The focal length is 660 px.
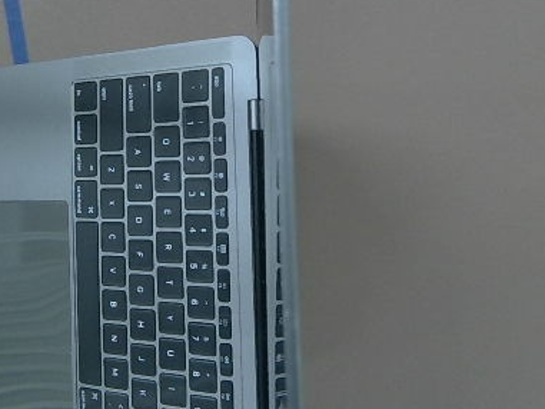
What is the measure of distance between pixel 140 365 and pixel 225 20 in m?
0.229

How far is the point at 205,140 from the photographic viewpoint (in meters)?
0.369

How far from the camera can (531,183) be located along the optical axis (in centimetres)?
47.2

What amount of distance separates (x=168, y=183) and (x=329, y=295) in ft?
0.487

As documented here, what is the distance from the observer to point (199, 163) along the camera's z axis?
371 millimetres

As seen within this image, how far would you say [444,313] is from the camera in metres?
0.472

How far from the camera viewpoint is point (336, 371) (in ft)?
1.534

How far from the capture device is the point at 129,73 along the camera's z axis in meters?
0.397

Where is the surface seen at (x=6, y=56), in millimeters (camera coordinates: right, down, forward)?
(-176, -98, 427)

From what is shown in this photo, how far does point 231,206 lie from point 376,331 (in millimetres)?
166

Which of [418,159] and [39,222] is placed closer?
[39,222]

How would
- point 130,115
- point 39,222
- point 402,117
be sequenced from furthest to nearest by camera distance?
point 402,117, point 39,222, point 130,115

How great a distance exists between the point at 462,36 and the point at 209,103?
201mm

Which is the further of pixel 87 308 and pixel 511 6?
pixel 511 6

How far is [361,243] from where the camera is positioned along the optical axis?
463 mm

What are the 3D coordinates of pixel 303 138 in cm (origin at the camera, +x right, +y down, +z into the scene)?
(2.2, -4.6, 45.5)

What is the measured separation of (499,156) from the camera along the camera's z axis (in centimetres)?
46.9

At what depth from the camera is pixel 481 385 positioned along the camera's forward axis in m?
0.478

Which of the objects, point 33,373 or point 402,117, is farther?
point 402,117

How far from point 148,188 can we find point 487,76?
249 millimetres

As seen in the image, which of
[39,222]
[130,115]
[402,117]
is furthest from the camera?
[402,117]

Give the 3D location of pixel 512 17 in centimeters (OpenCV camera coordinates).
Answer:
(16.8, -13.1, 46.3)

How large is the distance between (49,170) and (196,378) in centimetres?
16.0
